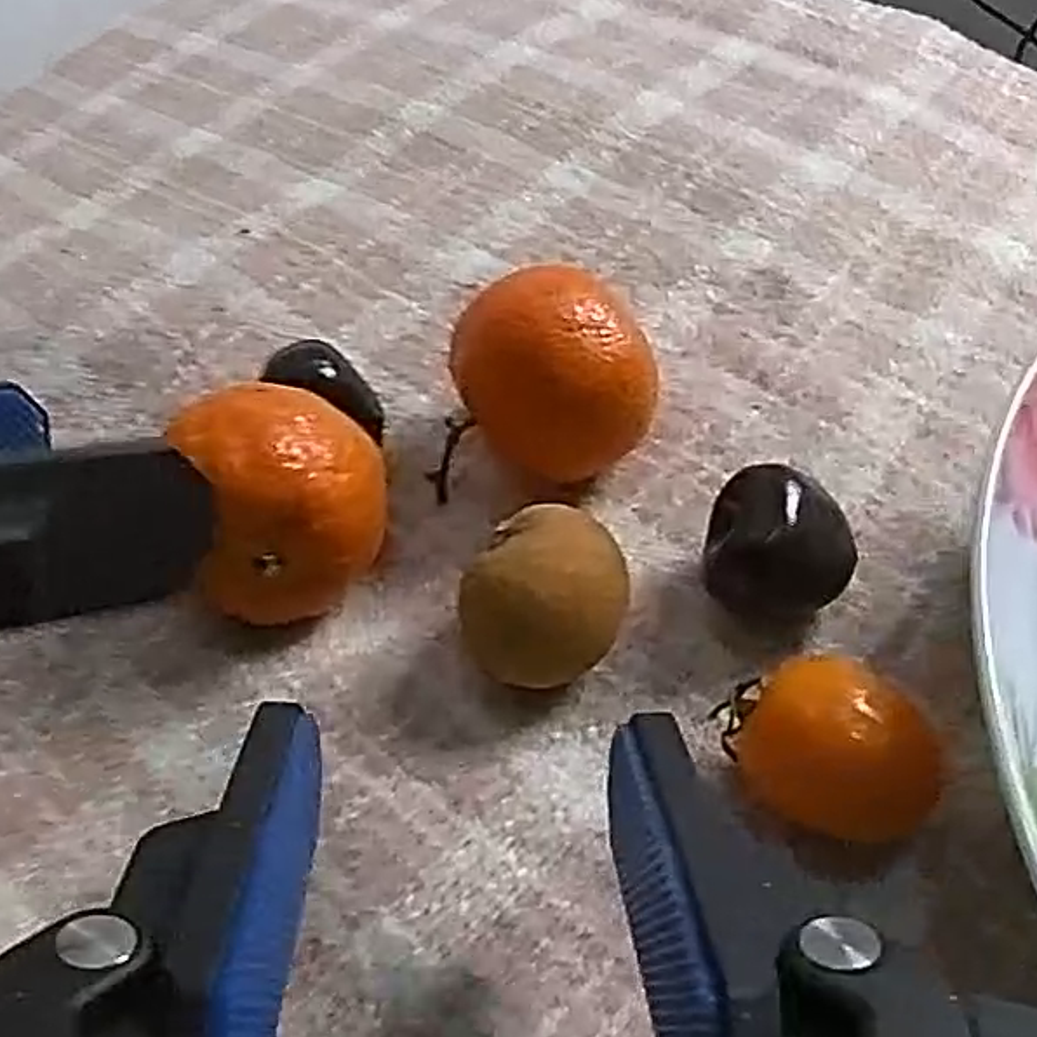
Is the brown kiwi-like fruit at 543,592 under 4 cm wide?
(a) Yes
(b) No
a
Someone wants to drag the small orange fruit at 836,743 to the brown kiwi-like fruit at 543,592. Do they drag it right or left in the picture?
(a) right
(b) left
b
